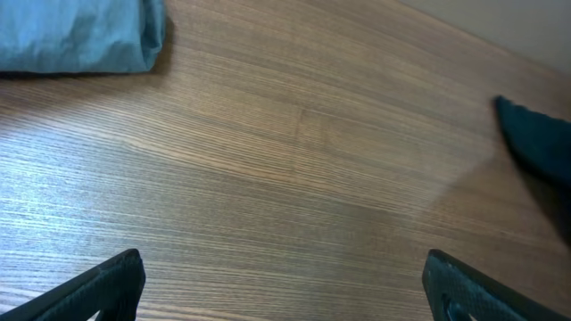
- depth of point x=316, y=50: 38.4 cm
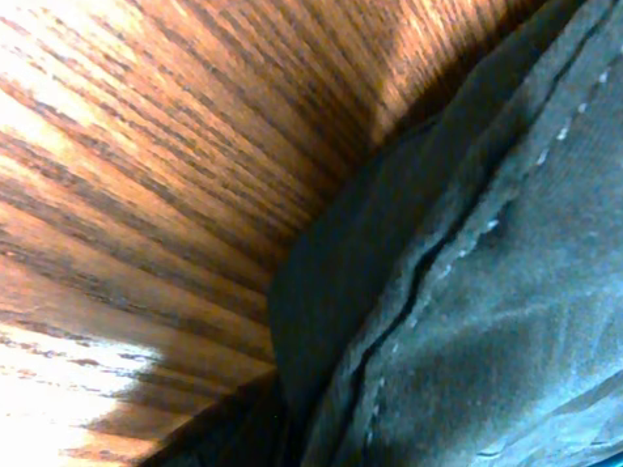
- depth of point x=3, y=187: 4.8 cm
